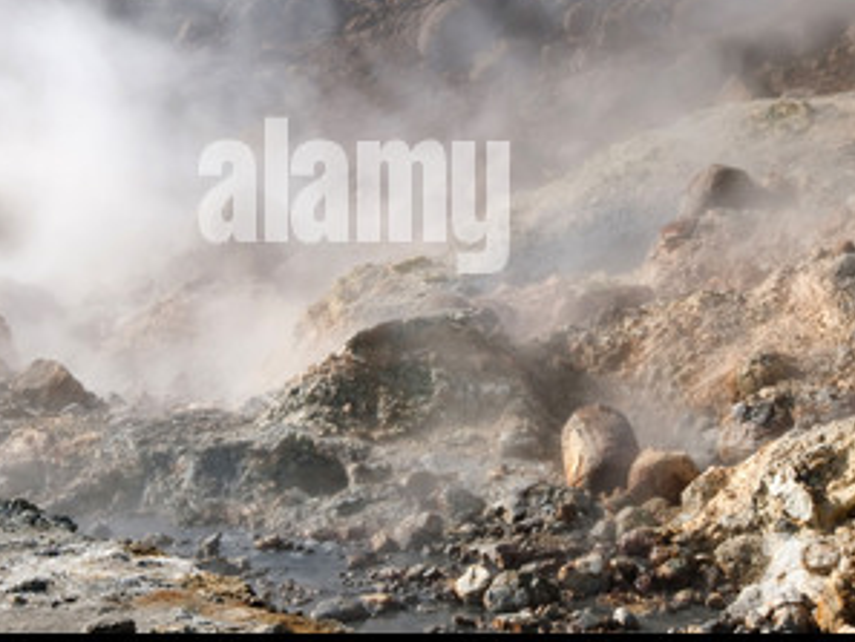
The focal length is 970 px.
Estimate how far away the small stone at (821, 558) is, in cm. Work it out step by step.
Edge pixels: (801, 557), (841, 557)
Physical size ≈ 31.2 cm
Size in the image = 841 - 801 = 40 px
Depth = focal length * physical size / size in the image = 970 * 31.2 / 40 = 756.6 cm
